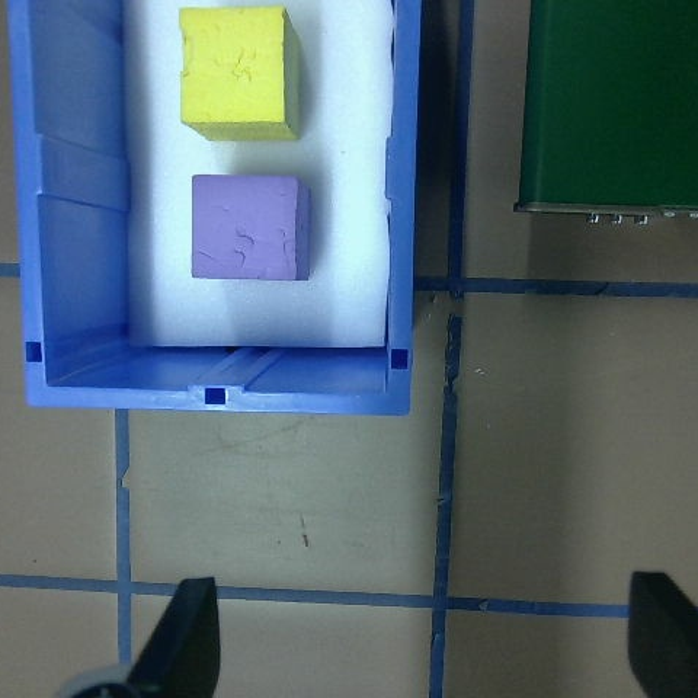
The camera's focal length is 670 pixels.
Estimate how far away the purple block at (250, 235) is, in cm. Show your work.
Actual size ≈ 5.9 cm
Endpoints: (250, 175), (250, 279)
Size in pixels = 279 - 175 = 104 px
Depth = focal length × actual size / size in pixels = 670 × 5.9 / 104 = 38.0 cm
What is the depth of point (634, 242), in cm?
46.4
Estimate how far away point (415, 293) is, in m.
0.476
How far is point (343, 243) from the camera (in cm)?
44.1
